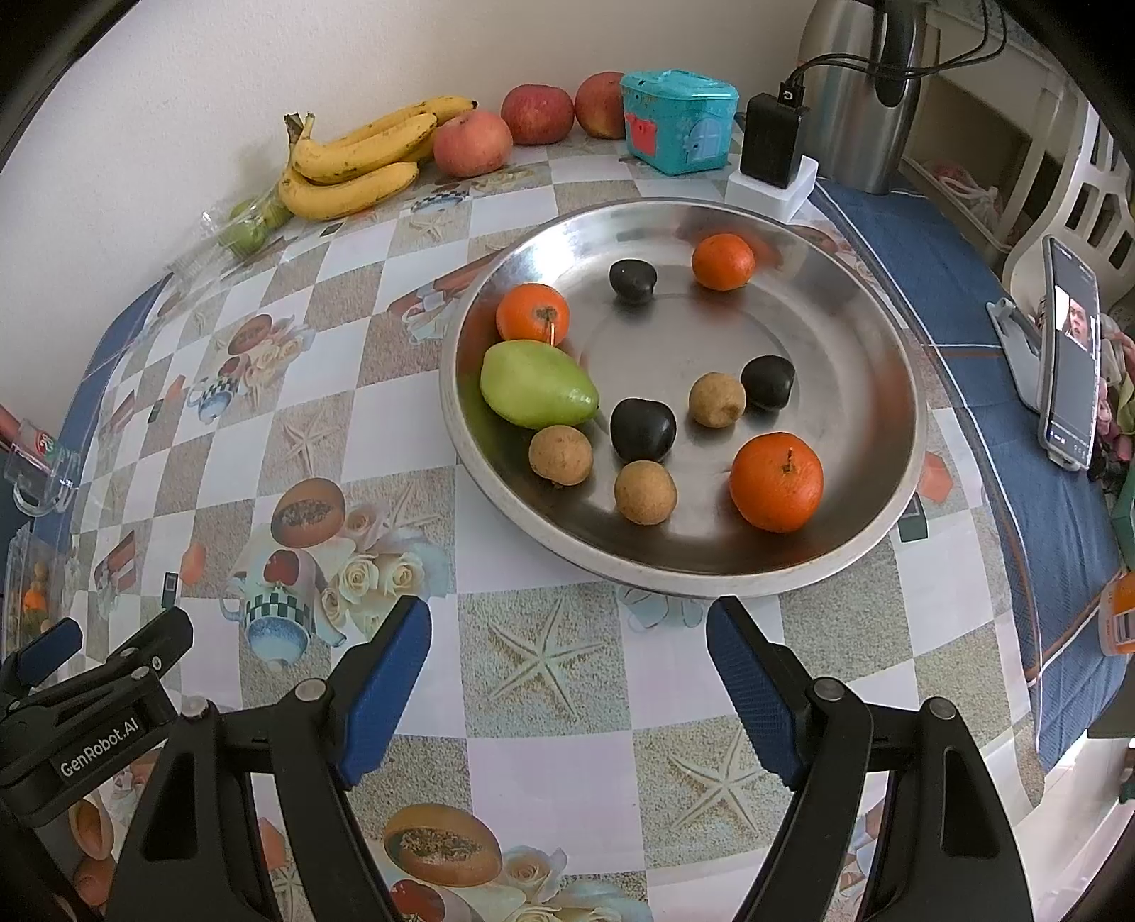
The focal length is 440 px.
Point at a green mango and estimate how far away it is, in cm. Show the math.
Location: (533, 385)
Endpoints: (480, 384), (593, 384)
Size in pixels = 593 − 480 = 113 px
True size ≈ 4.8 cm
Depth = focal length × true size ÷ size in pixels = 440 × 4.8 ÷ 113 = 18.7 cm
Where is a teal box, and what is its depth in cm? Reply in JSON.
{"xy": [672, 145], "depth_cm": 25.7}
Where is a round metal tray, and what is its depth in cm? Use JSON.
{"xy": [857, 405], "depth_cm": 18.2}
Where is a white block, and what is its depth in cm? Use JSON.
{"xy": [746, 193], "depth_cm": 23.9}
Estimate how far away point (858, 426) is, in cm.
17.8
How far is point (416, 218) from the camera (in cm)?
29.3
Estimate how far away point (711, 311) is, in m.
0.221
